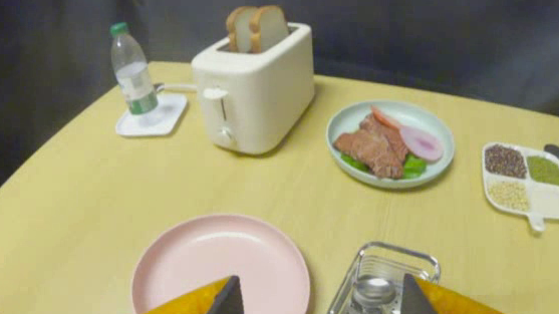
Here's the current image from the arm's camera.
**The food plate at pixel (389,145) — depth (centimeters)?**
44.2 cm.

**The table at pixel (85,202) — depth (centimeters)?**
47.9 cm.

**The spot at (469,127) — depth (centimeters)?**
52.0 cm.

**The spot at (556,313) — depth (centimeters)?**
22.9 cm.

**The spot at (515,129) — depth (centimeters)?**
49.5 cm.

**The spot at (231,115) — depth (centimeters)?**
47.4 cm.

